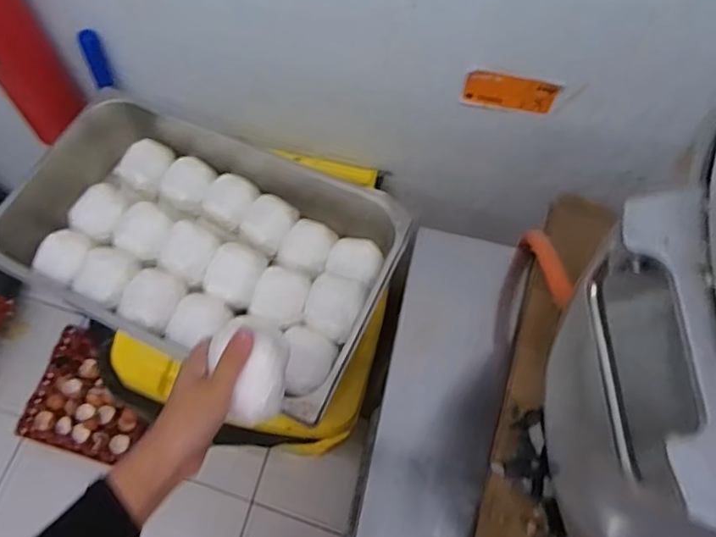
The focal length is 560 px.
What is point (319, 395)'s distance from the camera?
2.139ft

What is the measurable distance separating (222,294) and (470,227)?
53.7 centimetres

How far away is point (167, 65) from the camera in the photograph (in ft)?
2.872

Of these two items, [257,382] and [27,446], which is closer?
[257,382]

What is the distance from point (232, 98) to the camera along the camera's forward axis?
0.924 metres

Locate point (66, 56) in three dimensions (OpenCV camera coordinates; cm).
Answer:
(-50.7, -37.0, 90.3)

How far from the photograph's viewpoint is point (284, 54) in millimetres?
868

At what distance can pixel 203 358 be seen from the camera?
491 millimetres

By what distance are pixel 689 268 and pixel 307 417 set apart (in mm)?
466

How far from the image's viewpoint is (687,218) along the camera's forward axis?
255 millimetres

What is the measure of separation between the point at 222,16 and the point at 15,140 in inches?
41.59

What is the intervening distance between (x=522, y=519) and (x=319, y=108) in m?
0.667

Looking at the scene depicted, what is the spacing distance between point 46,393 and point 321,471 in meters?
0.718

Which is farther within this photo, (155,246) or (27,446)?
(27,446)

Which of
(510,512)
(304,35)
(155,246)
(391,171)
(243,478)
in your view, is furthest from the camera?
(243,478)

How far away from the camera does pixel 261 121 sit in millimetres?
954

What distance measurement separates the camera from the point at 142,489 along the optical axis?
408mm

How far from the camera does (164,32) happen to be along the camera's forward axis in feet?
2.723

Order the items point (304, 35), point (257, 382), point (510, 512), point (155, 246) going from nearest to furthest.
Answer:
point (257, 382) → point (510, 512) → point (155, 246) → point (304, 35)

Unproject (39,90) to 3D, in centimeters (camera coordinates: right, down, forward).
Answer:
(-55.8, -31.3, 90.5)

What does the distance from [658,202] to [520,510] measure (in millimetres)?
383

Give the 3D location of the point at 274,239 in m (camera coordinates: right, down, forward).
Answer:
(-0.128, -0.045, 0.830)
